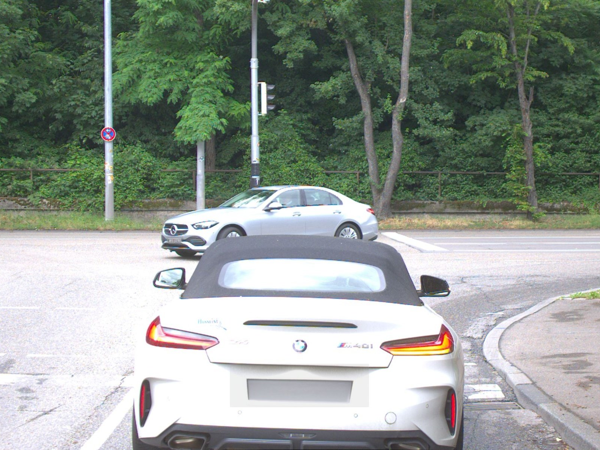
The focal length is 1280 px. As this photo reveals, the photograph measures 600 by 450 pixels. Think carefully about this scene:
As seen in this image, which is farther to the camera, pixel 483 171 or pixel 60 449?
pixel 483 171

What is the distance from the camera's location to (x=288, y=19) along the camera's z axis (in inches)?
1516

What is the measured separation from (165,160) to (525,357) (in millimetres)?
28331

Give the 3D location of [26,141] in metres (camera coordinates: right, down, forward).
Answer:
(-9.07, -2.73, 42.74)

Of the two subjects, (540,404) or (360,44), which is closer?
(540,404)

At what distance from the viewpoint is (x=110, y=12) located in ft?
141

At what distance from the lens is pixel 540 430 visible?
9064 mm

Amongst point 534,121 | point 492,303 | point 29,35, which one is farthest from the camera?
point 29,35

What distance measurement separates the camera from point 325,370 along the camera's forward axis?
642 cm

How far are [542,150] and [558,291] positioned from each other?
20177 millimetres

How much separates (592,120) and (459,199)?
15.5ft

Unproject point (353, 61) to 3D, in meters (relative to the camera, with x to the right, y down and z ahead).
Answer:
(1.66, -5.03, 39.74)

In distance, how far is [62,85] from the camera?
45.0 m

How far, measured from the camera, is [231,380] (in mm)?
6445

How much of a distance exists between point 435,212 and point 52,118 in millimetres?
13315

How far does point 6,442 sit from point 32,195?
3204 cm

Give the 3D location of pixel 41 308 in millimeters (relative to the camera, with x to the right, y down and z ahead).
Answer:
(-3160, 1014, 15735)

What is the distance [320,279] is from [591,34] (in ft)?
118

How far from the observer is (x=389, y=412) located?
6374 millimetres

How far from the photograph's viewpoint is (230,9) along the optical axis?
122ft

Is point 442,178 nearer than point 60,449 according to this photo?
No

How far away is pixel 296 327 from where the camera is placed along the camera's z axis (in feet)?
21.5

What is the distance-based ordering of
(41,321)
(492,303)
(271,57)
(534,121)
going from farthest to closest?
(271,57)
(534,121)
(492,303)
(41,321)
